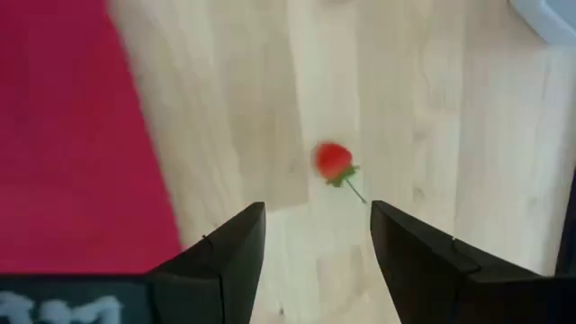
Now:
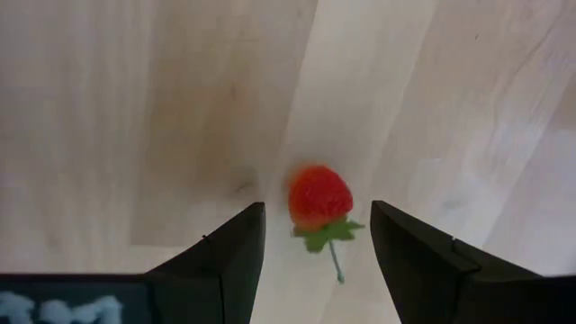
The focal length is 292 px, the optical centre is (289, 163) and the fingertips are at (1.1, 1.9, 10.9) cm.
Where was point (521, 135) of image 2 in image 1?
[448, 73]
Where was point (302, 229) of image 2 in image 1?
[330, 178]
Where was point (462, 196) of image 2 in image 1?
[425, 129]
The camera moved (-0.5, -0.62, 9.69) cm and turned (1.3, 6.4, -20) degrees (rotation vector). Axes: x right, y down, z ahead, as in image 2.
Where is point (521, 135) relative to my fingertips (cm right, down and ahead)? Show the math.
In image 1: (448, 73)
Lens distortion: small
Without the rotation = (448, 73) rotated by (-1.3, -6.4, 20) degrees = (426, 136)
Shift in x = 426 - 521 = -95 px
Pixels from centre = 426 - 289 = 137 px
Depth = (focal length × move right - pixels from centre × move ahead) / shift = (292 × (-0.5) - 137 × 9.69) / (-95) = (-146 - 1327.53) / (-95) = -1473.53 / (-95) = 15.5 cm
Right of the camera ≈ 12.5 cm
Down from the camera ≈ -1.5 cm
Offset = (right, down, depth) - fingertips = (12.5, -1.5, 15.5) - (1.1, 1.9, 10.9) = (11.4, -3.4, 4.6) cm
Between the fingers? no
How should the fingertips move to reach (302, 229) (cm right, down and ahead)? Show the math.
In image 1: (330, 178)
Lens distortion: small
Without the rotation = (330, 178) rotated by (-1.3, -6.4, 20) degrees = (289, 192)
Shift in y = 192 - 229 = -37 px
Pixels from centre = 192 - 163 = 29 px
Depth = (focal length × move down - pixels from centre × move ahead) / shift = (292 × (-0.62) - 29 × 9.69) / (-37) = (-181.04 - 281.01) / (-37) = -462.05 / (-37) = 12.5 cm
Right of the camera = (x - centre x) × depth / focal length = (302 - 289) × 12.5 / 292 = 0.6 cm
Down from the camera = (y - centre y) × depth / focal length = (229 - 163) × 12.5 / 292 = 2.8 cm
Offset = (right, down, depth) - fingertips = (0.6, 2.8, 12.5) - (1.1, 1.9, 10.9) = (-0.5, 0.9, 1.6) cm
Between the fingers? maybe
